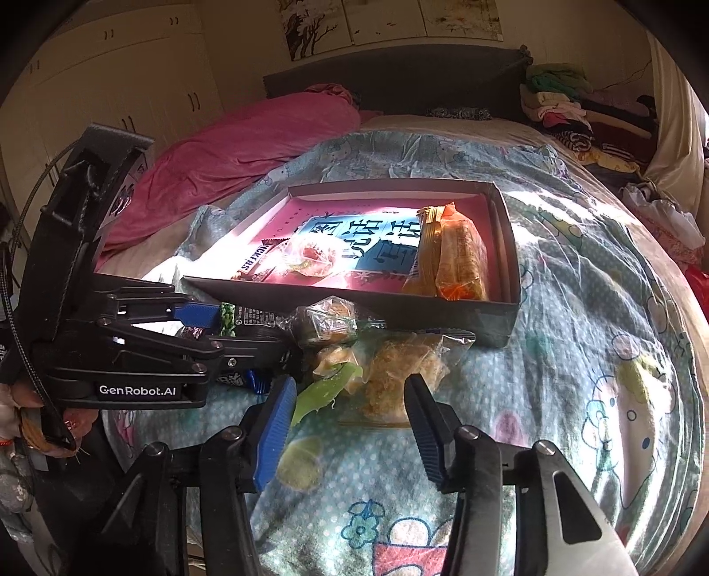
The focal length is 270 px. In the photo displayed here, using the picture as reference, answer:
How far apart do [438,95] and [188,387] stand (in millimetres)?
2084

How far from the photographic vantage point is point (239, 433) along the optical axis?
0.243ft

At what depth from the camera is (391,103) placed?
1.553 metres

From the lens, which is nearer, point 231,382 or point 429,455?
point 429,455

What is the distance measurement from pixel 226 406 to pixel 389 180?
0.320 metres

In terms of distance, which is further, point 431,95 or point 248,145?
point 431,95

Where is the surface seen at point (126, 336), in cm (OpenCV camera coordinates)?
(-10.3, 1.2, 9.2)

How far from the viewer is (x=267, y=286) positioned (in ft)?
0.653

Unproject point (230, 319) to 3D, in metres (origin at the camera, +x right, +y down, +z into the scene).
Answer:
(-0.081, 0.006, 0.170)

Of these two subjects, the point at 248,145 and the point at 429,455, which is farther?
the point at 248,145

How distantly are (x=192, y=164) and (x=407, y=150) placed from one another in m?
0.558

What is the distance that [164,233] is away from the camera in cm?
49.8

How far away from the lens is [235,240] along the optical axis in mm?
309

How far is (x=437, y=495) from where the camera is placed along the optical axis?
0.361ft

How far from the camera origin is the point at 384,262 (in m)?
0.240

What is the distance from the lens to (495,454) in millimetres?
62

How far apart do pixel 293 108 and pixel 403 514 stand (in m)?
1.027

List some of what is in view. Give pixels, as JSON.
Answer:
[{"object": "floss pastry bag", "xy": [399, 377]}]
